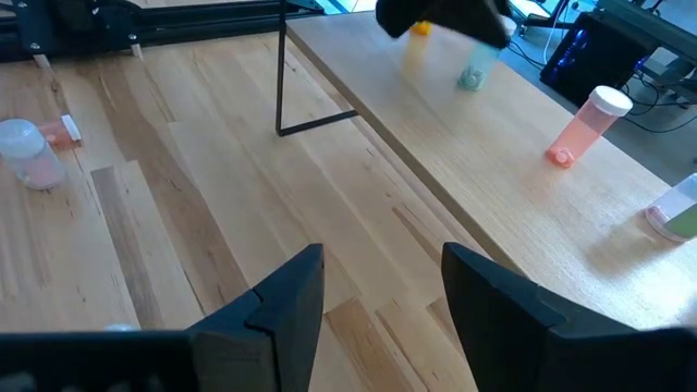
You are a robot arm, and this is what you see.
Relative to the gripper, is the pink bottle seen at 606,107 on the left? No.
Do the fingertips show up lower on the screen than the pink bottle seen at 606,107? Yes.
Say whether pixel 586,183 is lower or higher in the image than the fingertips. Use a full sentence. In the image, pixel 586,183 appears higher than the fingertips.
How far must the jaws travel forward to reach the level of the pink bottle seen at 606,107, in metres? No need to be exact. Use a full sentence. In the pointing direction, the distance still to close between the jaws and the pink bottle seen at 606,107 is 0.15 m.
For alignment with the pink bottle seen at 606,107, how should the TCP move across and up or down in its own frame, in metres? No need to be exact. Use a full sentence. The alignment correction needed for the pink bottle seen at 606,107 in the gripper's frame is 0.16 m to the right and 0.03 m up.
